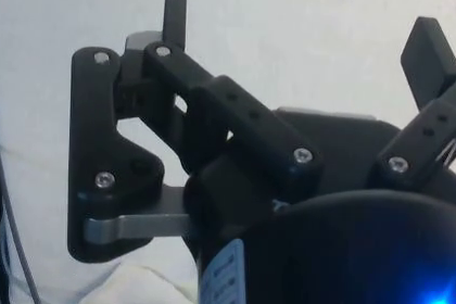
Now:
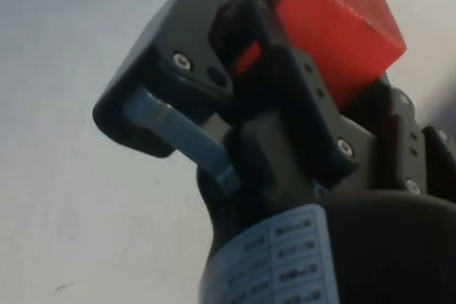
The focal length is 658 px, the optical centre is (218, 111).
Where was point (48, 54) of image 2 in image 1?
out of view
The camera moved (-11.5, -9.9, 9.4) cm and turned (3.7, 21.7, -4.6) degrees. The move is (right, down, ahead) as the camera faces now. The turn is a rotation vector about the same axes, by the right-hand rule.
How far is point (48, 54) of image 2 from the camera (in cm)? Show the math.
In image 1: out of view, so can't triangulate
Depth by eye ≈ 37.5 cm
